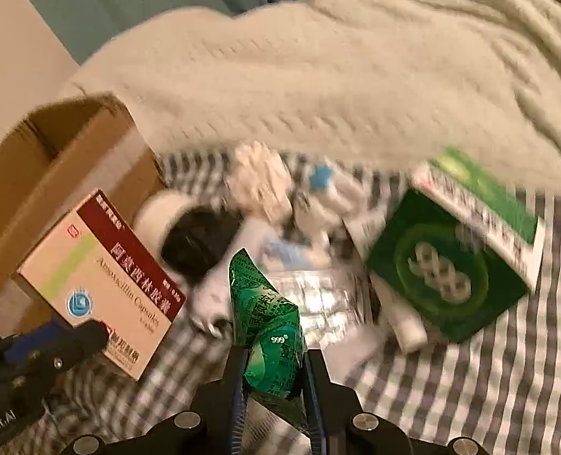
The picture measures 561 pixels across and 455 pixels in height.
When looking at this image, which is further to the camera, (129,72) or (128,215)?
(129,72)

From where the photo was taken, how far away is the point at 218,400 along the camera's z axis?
8.2cm

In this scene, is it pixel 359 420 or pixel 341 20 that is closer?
pixel 359 420

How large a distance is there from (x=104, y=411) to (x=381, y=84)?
427mm

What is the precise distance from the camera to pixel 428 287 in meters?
0.18

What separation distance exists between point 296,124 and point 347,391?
290 mm

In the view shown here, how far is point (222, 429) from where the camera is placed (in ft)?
0.23

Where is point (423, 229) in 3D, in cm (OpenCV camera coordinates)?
(7.7, 0.0, 16.8)

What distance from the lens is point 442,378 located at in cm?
19.1

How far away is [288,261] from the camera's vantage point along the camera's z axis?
24.3cm

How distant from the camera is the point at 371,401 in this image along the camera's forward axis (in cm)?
19.5

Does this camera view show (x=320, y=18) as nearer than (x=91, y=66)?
Yes

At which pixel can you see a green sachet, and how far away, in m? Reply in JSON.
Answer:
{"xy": [271, 331], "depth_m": 0.110}

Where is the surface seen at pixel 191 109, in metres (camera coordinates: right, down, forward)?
(-0.118, -0.162, 0.419)

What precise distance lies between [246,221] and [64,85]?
2.391 feet

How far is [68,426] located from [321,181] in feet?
1.09

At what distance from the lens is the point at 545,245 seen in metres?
0.21

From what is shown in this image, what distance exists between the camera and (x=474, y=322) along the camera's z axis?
0.552 feet
